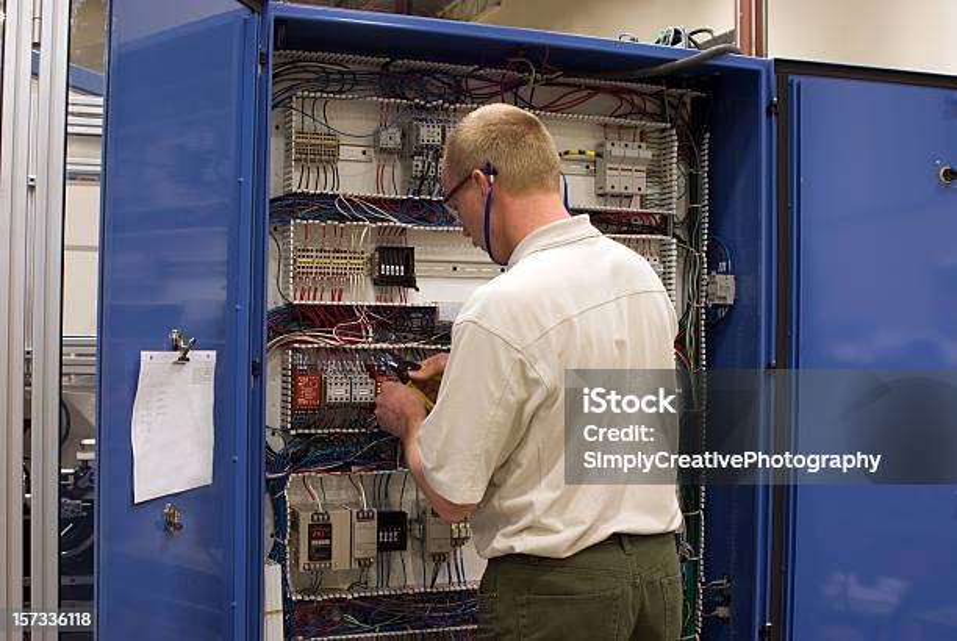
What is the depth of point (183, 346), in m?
2.027
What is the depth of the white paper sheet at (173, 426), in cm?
198.8
